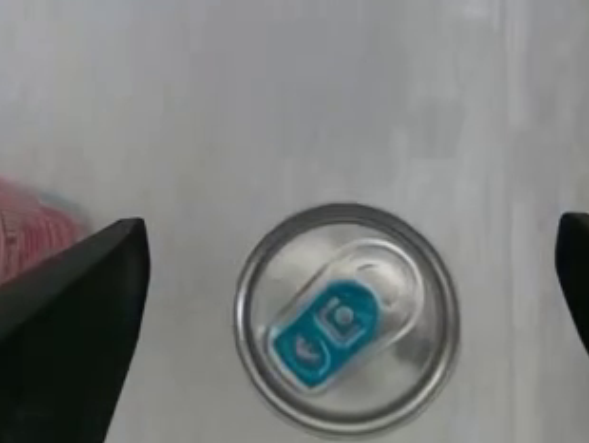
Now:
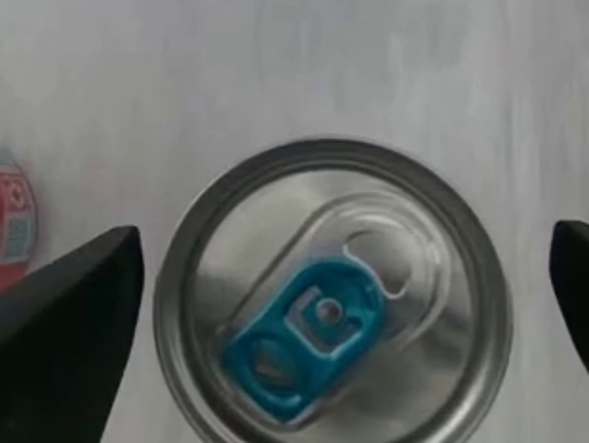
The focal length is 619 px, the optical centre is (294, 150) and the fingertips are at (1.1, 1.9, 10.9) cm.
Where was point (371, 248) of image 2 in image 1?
[373, 275]
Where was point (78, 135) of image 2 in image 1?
[134, 197]
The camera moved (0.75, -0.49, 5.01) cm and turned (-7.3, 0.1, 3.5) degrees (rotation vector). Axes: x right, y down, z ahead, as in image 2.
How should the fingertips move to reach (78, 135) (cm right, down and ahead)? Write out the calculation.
Same point in image 1: (134, 197)
Lens distortion: small
Without the rotation = (134, 197) rotated by (7.3, -0.1, -3.5) degrees = (134, 128)
Shift in x = 134 - 78 = 56 px
Pixels from centre = 134 - 294 = -160 px
Depth = (focal length * move right - pixels from centre * move ahead) / shift = (619 * 0.75 - (-160) * 5.01) / 56 = (464.25 - (-801.6)) / 56 = 1265.85 / 56 = 22.6 cm
Right of the camera = (x - centre x) * depth / focal length = (78 - 294) * 22.6 / 619 = -7.9 cm
Down from the camera = (y - centre y) * depth / focal length = (135 - 150) * 22.6 / 619 = -0.5 cm
Offset = (right, down, depth) - fingertips = (-7.9, -0.5, 22.6) - (1.1, 1.9, 10.9) = (-9.0, -2.4, 11.7) cm
Would closing now pinch that exact spot? no
